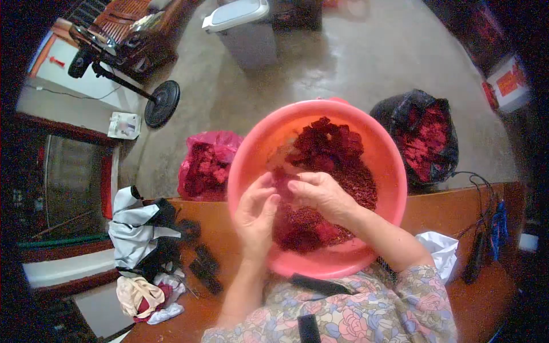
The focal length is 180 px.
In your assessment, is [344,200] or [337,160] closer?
[344,200]

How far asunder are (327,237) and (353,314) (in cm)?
21.9

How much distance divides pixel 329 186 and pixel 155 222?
59.4 cm

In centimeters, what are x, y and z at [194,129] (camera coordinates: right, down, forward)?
(-52.3, -29.5, 100.2)

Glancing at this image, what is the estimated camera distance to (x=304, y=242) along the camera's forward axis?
0.380 metres

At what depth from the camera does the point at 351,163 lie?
0.383 metres

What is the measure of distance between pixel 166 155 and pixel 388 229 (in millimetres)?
1238

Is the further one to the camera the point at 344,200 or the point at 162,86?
the point at 162,86

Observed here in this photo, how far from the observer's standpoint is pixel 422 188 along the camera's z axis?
1.713 feet

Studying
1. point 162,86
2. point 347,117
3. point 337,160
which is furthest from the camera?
point 162,86

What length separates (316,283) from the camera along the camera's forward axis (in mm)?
270

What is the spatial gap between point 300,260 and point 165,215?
516mm

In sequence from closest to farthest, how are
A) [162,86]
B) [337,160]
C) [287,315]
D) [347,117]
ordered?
1. [287,315]
2. [347,117]
3. [337,160]
4. [162,86]

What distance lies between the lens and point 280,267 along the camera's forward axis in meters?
0.304

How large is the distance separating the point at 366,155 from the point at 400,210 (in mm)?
147

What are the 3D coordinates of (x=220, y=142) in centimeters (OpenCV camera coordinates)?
(-22.2, -13.4, 66.1)

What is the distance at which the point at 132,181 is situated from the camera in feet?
3.436

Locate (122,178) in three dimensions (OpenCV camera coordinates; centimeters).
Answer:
(-130.6, 1.7, 106.2)

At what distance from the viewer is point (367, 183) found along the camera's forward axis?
37.7 centimetres

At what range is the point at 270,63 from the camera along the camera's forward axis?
0.925m

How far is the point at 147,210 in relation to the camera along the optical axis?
18.90 inches

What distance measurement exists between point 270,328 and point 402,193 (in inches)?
13.71

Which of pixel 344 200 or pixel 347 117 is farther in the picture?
pixel 347 117
